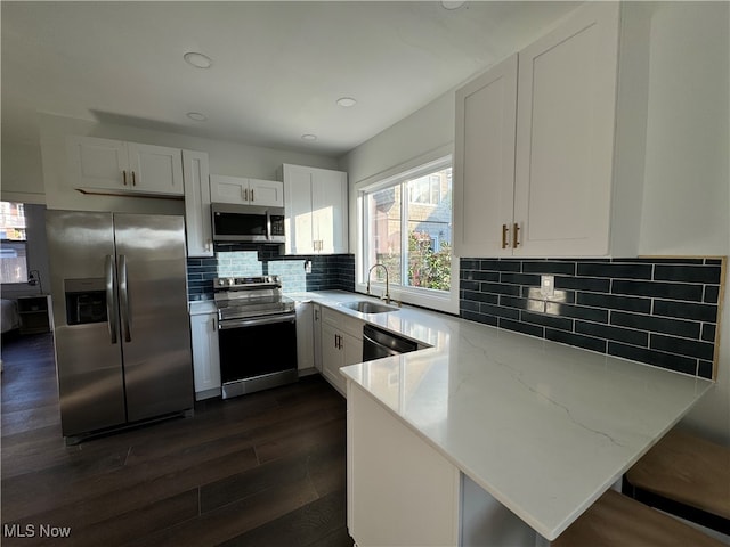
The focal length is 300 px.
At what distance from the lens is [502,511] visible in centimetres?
89

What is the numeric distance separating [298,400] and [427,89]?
282 cm

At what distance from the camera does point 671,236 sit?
1.23m

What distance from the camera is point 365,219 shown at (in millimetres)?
3506

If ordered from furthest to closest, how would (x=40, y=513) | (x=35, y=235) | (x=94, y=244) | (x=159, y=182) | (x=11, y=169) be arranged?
(x=35, y=235)
(x=11, y=169)
(x=159, y=182)
(x=94, y=244)
(x=40, y=513)

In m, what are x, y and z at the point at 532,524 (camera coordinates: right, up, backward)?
(0.32, -0.49, -0.58)

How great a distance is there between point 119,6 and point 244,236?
5.90 feet

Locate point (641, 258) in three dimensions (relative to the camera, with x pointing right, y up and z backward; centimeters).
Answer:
(121, 7, -131)

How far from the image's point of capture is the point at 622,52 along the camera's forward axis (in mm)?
1088

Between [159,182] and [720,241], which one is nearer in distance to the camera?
[720,241]

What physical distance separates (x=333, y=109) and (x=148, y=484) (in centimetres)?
294

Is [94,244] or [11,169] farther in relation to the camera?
[11,169]

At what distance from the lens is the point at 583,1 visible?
55.6 inches

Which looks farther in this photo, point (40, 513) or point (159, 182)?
point (159, 182)

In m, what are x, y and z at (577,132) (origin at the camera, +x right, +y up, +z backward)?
(0.85, 0.56, -1.19)

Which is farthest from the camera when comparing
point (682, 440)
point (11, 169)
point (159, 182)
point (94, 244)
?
point (11, 169)

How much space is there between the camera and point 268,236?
3092mm

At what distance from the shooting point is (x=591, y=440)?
81 cm

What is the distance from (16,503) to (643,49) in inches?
148

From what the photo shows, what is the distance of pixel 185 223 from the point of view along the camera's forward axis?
9.27 ft

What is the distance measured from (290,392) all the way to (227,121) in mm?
2615

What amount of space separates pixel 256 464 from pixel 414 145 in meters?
2.71

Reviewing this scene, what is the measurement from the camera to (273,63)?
1.87 m
